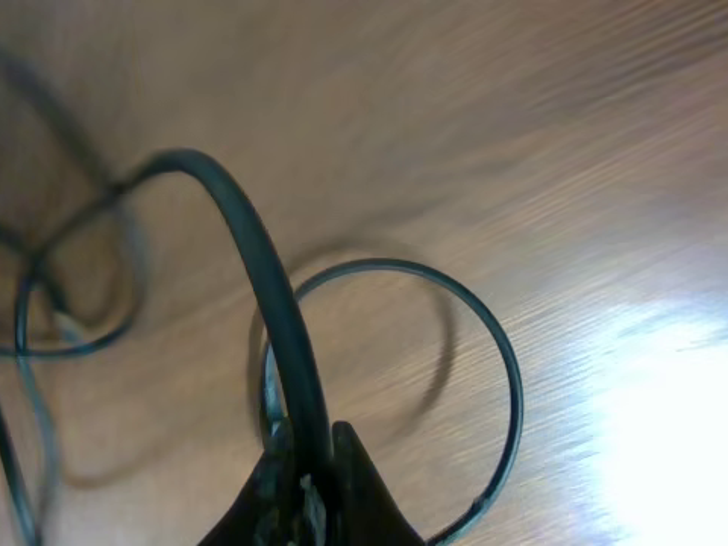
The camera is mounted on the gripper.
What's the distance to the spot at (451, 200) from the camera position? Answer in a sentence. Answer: The spot at (451, 200) appears at a camera distance of 25.7 cm.
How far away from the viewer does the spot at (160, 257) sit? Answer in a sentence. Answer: The distance from the camera to the spot at (160, 257) comes out to 26.3 cm.
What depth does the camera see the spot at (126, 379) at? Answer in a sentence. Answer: In camera coordinates, the spot at (126, 379) has a depth of 26.7 cm.
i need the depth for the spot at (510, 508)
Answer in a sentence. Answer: From the lens, the spot at (510, 508) is about 26.5 cm away.
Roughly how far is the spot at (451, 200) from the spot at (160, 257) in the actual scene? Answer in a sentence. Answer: The distance from the spot at (451, 200) to the spot at (160, 257) is 15.9 cm.
